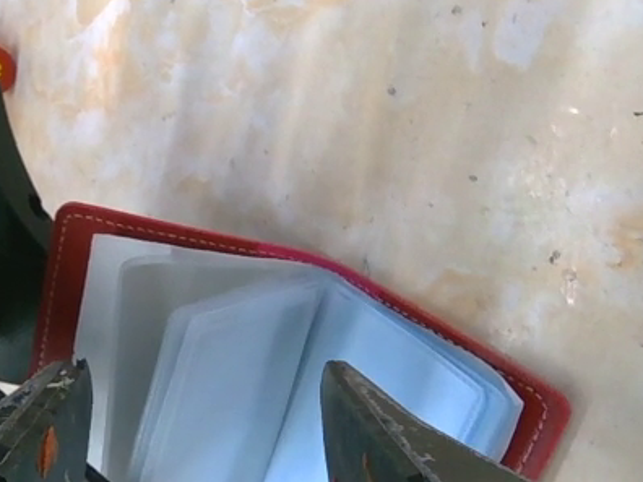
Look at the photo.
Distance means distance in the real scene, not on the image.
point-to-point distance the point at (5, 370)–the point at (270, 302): 9.9 centimeters
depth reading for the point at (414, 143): 19.4 centimeters
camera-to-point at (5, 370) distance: 21.7 centimeters
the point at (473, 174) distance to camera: 18.2 centimeters
